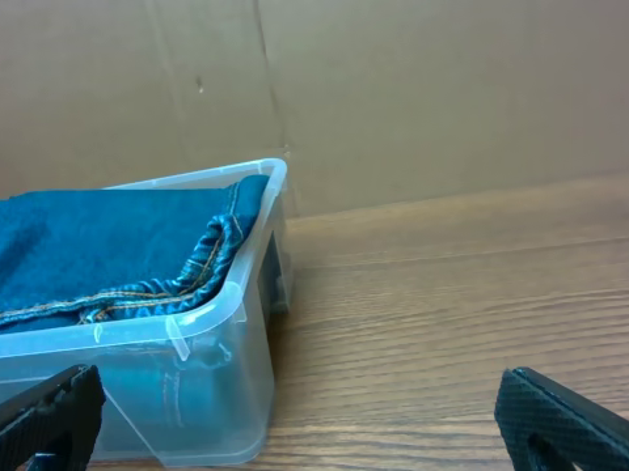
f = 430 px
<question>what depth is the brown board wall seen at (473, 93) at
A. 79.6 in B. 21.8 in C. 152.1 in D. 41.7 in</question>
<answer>B</answer>
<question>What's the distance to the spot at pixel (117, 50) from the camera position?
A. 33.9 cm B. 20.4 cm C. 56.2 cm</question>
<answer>C</answer>
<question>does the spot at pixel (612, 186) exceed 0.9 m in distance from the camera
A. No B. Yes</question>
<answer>A</answer>
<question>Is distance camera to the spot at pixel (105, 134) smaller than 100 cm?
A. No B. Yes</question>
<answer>B</answer>
